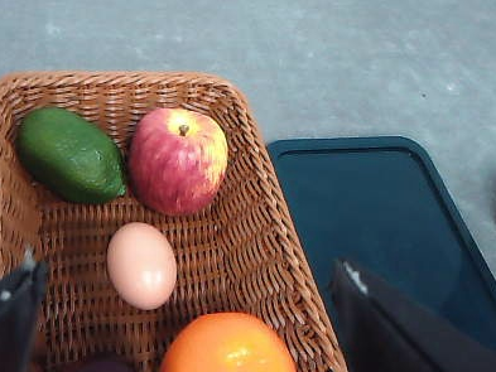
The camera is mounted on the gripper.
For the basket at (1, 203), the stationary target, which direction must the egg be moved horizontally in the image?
left
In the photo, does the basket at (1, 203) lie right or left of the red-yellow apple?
left
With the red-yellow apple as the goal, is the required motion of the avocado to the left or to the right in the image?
right
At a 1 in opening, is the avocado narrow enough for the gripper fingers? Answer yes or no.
No.
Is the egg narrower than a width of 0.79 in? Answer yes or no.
No.
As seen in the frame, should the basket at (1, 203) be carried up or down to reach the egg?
down
